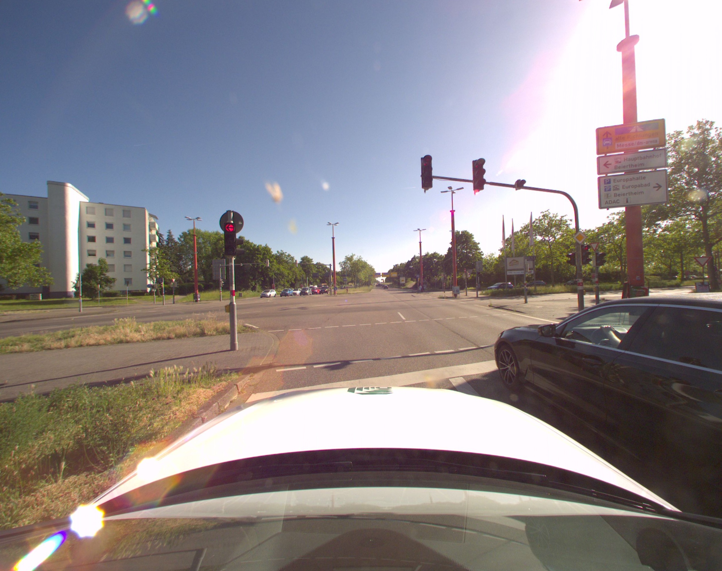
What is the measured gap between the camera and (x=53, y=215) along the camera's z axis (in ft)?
155

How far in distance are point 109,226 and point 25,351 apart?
6921cm

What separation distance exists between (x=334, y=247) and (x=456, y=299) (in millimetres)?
27783

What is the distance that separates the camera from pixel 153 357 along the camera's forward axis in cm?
631

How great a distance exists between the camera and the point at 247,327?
32.5ft

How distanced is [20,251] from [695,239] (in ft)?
239

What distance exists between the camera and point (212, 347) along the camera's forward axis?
23.8 feet

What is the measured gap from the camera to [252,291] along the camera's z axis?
67524mm

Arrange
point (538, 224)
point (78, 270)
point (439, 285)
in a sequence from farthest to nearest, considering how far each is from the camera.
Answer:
point (439, 285) → point (78, 270) → point (538, 224)

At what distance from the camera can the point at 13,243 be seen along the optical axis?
3513 centimetres

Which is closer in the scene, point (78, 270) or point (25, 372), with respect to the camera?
point (25, 372)

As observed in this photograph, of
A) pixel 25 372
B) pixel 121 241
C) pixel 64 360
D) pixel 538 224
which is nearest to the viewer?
pixel 25 372

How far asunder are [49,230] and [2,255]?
61.2 feet

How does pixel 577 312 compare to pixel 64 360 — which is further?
pixel 64 360

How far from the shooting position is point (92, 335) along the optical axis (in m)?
8.57

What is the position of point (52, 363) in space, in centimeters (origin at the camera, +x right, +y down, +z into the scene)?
(-719, 179, 619)

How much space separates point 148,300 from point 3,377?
50484 mm

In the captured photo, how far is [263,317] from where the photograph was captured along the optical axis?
13986 mm

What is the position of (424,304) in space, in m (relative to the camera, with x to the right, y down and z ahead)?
(4.40, 1.55, 20.46)

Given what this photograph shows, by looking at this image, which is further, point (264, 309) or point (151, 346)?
point (264, 309)

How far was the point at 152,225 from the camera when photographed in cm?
6030

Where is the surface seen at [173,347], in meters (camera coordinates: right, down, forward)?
(-5.25, 1.72, 7.38)

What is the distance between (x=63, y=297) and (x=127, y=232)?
15.7m
